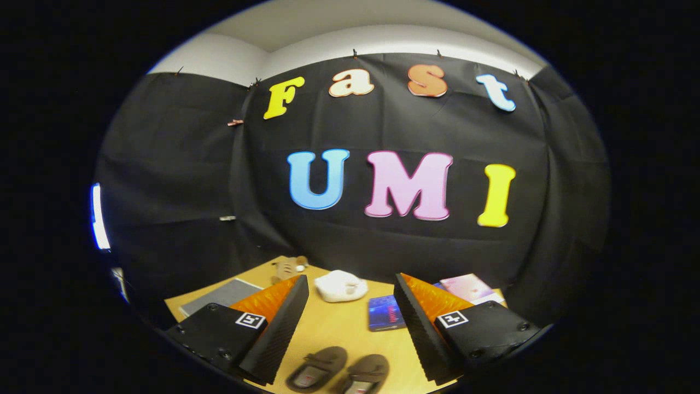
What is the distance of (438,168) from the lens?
664 mm

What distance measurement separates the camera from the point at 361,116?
0.739 meters

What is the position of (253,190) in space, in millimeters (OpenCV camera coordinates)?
(-652, -104, 1020)

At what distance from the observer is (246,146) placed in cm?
101.2

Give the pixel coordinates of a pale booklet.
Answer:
(468, 287)

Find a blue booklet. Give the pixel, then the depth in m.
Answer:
[386, 312], 0.452 m

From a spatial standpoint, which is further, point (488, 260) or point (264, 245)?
point (264, 245)

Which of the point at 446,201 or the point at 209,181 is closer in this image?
the point at 446,201

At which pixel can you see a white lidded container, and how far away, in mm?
[341,285], 552 mm

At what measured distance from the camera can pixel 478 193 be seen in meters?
0.620

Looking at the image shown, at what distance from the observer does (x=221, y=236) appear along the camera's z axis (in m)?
0.889

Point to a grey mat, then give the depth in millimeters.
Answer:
[221,296], 331 millimeters

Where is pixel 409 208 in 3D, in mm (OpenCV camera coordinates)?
(229, 21, 725)

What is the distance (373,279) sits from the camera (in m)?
0.820

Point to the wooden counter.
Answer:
[333,328]

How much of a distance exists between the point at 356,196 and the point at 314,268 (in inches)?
17.93

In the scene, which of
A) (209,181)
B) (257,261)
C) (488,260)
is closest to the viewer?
(488,260)

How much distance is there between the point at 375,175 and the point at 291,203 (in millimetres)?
478

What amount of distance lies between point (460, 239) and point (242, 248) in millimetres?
1267

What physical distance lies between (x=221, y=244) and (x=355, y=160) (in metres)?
0.994

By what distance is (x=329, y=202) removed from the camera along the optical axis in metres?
0.840

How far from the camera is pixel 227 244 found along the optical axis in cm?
91.8
